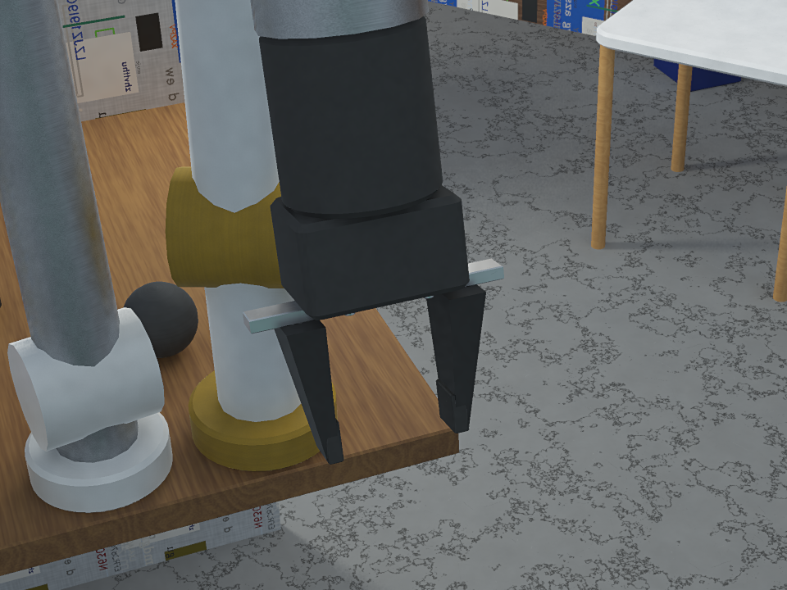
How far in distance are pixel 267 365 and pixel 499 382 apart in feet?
4.57

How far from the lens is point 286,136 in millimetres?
568

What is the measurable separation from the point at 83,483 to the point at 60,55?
0.34 meters

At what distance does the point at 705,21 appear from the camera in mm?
2689

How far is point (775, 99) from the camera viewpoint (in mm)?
3460

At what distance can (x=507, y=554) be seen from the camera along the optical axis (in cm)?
217.5

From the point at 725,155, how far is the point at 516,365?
3.064 ft

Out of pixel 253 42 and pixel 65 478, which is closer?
pixel 253 42

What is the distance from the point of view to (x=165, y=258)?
150.7 centimetres

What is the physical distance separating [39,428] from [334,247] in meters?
0.63

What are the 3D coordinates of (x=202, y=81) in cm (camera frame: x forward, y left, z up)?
(106.4, 14.0, 15.6)

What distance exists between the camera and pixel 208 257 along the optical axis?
1.11 m

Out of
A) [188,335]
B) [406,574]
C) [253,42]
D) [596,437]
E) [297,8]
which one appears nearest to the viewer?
[297,8]

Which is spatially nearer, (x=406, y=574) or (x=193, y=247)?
(x=193, y=247)

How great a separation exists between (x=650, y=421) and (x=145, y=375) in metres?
1.44

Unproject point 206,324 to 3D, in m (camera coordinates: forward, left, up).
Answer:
(1.399, 0.179, -0.029)

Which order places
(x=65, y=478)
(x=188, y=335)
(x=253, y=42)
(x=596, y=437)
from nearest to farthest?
(x=253, y=42)
(x=65, y=478)
(x=188, y=335)
(x=596, y=437)

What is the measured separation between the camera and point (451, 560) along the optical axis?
2.17 metres

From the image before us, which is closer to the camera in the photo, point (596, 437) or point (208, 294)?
point (208, 294)

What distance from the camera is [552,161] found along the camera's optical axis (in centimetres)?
323.1

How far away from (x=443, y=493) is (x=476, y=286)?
5.607 feet

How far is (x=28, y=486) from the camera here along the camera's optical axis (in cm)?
120.5

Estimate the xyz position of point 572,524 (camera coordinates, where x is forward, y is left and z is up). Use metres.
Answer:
(2.227, -0.273, -0.350)
